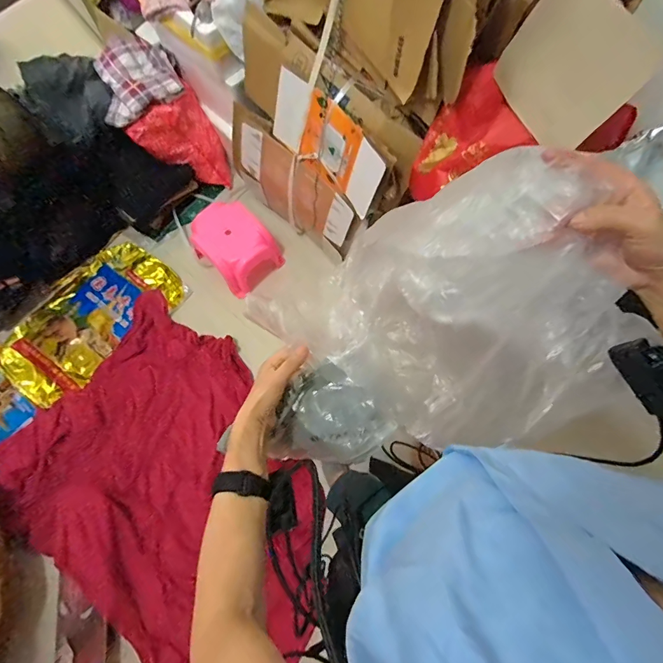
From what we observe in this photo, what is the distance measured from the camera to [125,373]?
4.378 feet

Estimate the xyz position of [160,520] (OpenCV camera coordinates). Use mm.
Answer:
(-564, 623, 1232)

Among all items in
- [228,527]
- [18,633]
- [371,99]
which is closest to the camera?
[228,527]

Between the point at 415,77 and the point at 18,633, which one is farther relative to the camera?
the point at 18,633

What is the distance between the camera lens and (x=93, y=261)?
1.417 meters

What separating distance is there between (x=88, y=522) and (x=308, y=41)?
150.5 centimetres

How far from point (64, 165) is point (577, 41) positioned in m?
1.441

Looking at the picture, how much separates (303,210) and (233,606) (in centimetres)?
117.9

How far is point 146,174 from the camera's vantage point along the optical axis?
55.26 inches

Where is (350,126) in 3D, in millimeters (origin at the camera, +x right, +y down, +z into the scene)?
(49, -531, 969)

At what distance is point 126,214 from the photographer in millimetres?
1407

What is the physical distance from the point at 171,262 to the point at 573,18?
139.5 cm

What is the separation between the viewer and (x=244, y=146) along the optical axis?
4.094 feet

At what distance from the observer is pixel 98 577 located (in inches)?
44.82

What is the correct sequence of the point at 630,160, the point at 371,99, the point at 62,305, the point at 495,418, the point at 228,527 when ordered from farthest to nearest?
the point at 62,305 → the point at 371,99 → the point at 630,160 → the point at 495,418 → the point at 228,527

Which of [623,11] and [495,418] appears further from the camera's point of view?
[623,11]

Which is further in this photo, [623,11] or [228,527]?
[623,11]

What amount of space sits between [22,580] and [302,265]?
139.5 centimetres

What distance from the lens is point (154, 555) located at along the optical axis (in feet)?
3.979

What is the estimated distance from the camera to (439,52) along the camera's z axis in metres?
0.769

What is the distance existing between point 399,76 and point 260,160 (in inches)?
23.06

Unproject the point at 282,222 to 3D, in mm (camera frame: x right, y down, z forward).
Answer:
(-202, -446, 1532)

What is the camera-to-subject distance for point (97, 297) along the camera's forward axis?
1407mm
